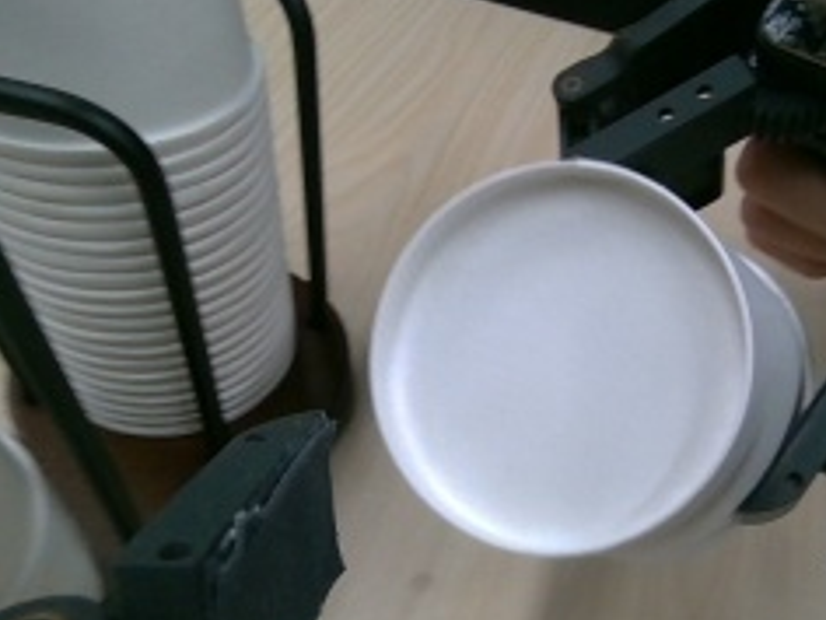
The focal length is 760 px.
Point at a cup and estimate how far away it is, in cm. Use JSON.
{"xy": [568, 359], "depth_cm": 10.5}
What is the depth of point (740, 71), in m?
0.171
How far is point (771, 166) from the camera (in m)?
0.193
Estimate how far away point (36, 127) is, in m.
0.154
